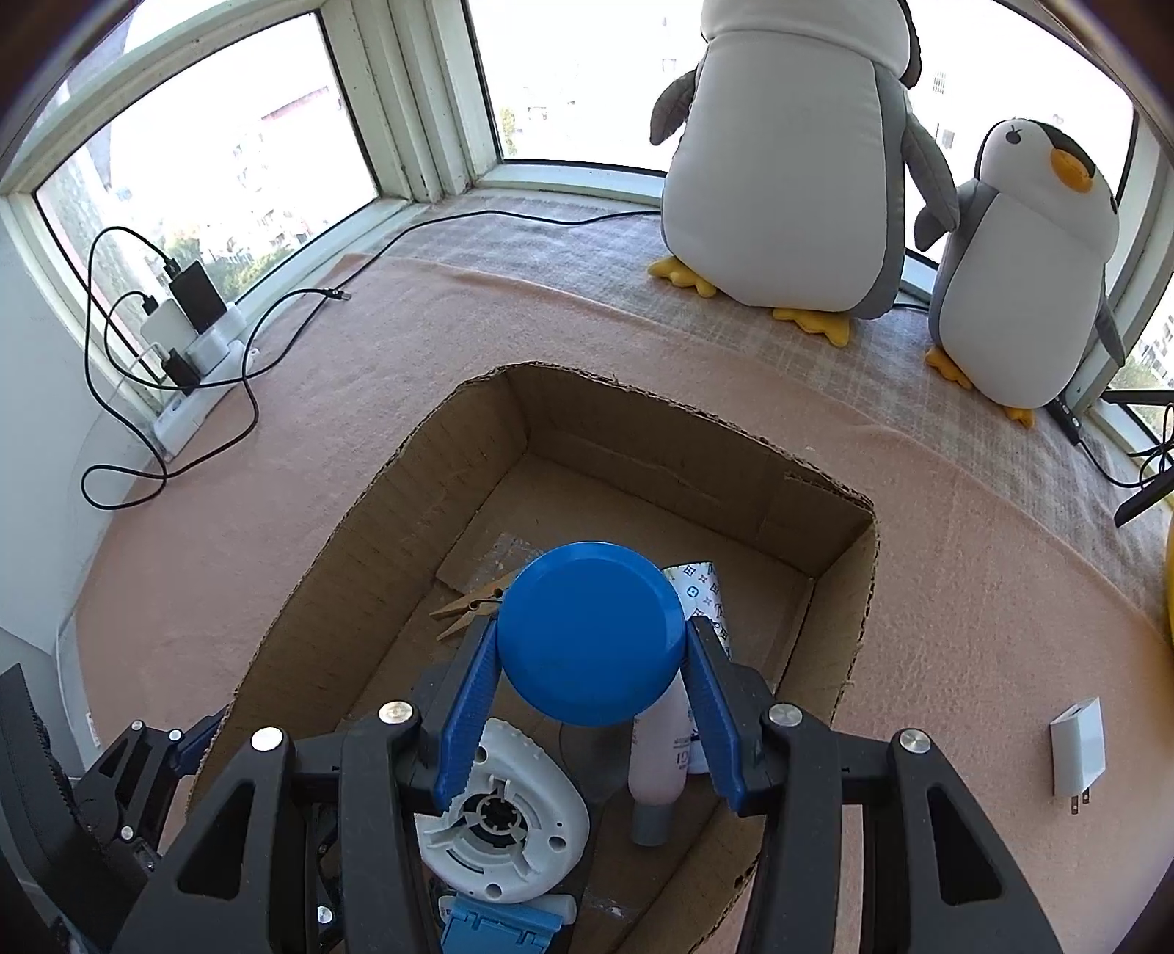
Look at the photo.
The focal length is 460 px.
- Hey, how would you shift the cardboard box located at (532, 459) so it ends up where the blue round lid located at (588, 624) is? Use the camera's left/right, up/down and forward/back. (Unit: centimeters)
= 2.8 to the right, 5.2 down, 12.0 back
- Is the blue round lid less wide than 8 cm?
= Yep
